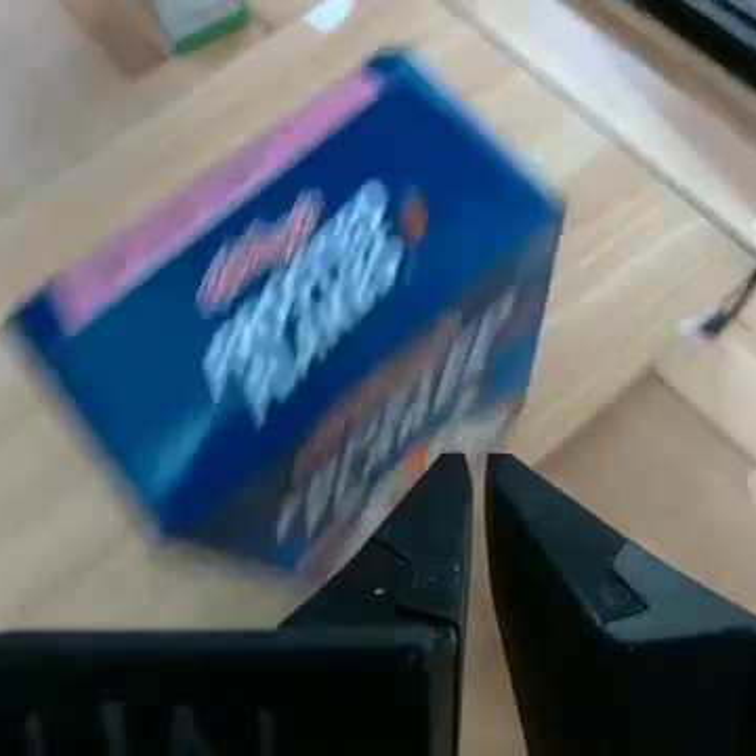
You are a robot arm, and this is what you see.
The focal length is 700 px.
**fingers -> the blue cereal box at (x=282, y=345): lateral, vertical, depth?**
left 3.0 cm; up 2.6 cm; back 0.6 cm

